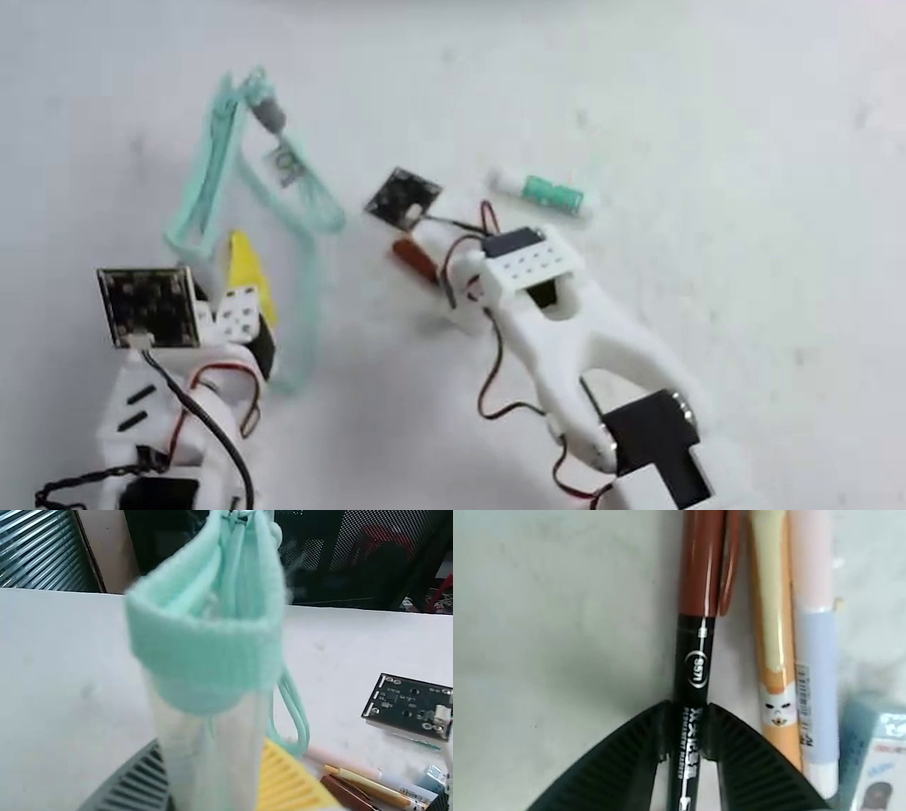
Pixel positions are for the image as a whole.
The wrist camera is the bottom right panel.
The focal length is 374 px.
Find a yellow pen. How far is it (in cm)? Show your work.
Location: (774, 630)
Edges: (753, 618), (791, 616)
Size in the image = sqrt((791 - 753)^2 + (618 - 616)^2) = 38 px
Real size: about 1.1 cm
Distance = focal length * real size / size in the image = 374 * 1.1 / 38 = 10.8 cm
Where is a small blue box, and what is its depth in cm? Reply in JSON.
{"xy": [875, 787], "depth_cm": 11.5}
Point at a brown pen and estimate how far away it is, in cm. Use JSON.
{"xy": [700, 562], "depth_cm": 10.3}
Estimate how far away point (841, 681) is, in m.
0.123
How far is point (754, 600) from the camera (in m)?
0.112
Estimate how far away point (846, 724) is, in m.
0.122
